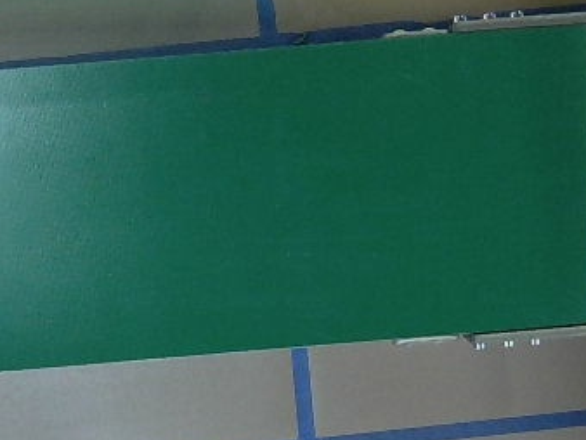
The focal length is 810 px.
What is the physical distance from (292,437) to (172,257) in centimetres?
14.8

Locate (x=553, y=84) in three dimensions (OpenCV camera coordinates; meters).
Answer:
(0.130, -0.067, 0.407)

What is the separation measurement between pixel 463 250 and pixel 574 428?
6.30 inches

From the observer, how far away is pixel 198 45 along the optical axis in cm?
47.4

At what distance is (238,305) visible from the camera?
0.406 m

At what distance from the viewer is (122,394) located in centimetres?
47.9

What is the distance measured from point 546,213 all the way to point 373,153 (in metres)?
0.093

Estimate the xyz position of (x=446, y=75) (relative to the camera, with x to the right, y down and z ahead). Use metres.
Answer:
(0.076, -0.071, 0.406)

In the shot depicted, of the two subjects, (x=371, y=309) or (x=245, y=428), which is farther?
(x=245, y=428)

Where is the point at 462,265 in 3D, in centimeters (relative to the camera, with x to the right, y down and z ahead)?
(8.6, 2.3, 40.7)

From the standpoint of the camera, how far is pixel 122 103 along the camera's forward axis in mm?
405

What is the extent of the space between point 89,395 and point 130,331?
0.097m

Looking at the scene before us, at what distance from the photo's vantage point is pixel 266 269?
0.406m

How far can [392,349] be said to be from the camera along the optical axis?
1.573ft

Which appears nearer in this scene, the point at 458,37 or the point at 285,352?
the point at 458,37

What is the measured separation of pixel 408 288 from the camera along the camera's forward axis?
407 millimetres

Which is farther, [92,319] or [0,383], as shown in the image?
[0,383]

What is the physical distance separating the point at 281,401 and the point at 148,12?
23.9 cm

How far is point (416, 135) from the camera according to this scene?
1.335ft

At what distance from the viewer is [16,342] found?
406mm

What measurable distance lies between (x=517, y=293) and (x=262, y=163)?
0.145 meters
